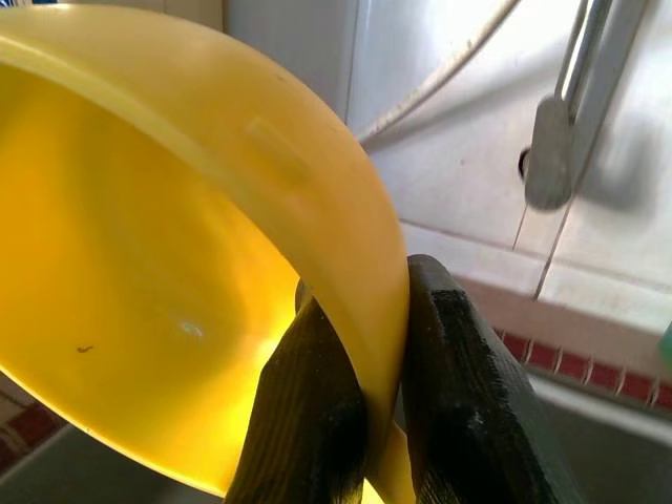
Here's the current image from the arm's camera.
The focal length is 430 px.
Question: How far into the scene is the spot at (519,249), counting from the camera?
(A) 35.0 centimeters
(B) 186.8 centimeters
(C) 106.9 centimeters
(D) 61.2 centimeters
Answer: A

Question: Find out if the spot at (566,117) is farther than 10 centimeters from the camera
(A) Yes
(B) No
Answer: A

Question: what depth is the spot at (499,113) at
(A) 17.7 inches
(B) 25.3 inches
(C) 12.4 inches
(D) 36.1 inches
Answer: C

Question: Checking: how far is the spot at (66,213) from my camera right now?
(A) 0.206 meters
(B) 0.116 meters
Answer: B

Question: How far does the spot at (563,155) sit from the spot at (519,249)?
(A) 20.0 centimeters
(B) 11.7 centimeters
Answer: B

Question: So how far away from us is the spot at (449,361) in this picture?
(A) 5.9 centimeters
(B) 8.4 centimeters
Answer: A

